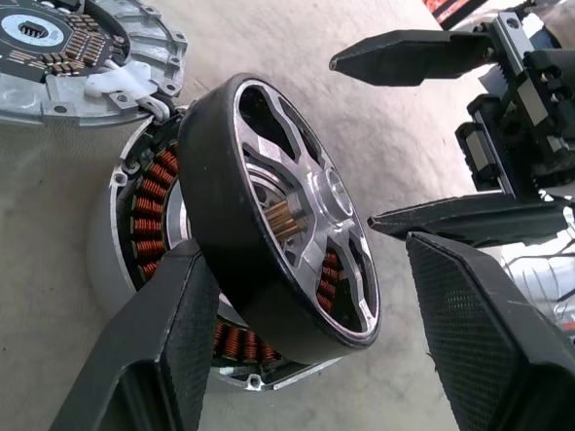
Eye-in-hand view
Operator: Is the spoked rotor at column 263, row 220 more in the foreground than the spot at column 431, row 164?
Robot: yes
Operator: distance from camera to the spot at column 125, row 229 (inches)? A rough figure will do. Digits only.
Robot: 4
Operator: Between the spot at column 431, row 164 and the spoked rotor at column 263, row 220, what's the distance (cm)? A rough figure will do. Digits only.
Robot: 30
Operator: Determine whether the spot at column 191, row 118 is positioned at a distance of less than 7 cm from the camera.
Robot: no
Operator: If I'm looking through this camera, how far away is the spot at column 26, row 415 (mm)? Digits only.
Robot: 96
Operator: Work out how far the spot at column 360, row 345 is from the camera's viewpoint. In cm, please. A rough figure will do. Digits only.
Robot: 9
